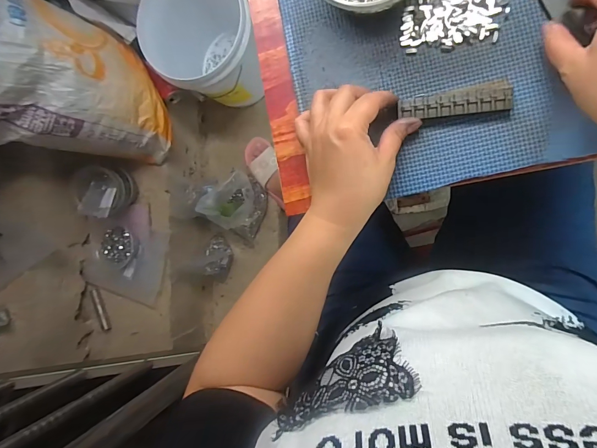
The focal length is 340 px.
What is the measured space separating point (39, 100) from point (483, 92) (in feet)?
2.668

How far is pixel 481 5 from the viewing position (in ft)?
0.982

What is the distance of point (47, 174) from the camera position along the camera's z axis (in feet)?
3.390

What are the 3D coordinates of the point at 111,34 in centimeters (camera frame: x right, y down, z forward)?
(-42.0, -43.1, 81.6)

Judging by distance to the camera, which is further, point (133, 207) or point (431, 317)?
point (133, 207)

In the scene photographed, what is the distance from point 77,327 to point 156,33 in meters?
0.864

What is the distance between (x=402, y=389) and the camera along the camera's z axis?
207 mm

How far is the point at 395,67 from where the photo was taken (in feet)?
1.050

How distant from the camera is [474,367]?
0.203m

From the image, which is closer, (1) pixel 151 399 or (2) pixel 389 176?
(2) pixel 389 176

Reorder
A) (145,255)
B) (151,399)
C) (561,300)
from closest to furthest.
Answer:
(561,300) → (151,399) → (145,255)

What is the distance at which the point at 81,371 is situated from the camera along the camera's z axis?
867 mm

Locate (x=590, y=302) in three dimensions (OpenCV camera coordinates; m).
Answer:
(0.358, 0.097, 0.392)

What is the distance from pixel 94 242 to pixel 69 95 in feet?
1.546

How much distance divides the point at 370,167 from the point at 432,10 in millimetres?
168

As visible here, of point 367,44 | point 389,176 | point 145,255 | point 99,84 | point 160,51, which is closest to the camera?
point 389,176

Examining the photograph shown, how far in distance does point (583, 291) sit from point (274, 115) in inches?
16.48

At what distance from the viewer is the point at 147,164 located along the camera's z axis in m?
0.957

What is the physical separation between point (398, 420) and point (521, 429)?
65 millimetres

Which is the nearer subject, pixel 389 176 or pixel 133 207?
pixel 389 176

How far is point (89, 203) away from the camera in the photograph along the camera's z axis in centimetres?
94.3

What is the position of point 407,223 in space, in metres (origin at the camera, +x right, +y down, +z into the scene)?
(0.343, -0.001, 1.037)

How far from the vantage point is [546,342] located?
200 millimetres
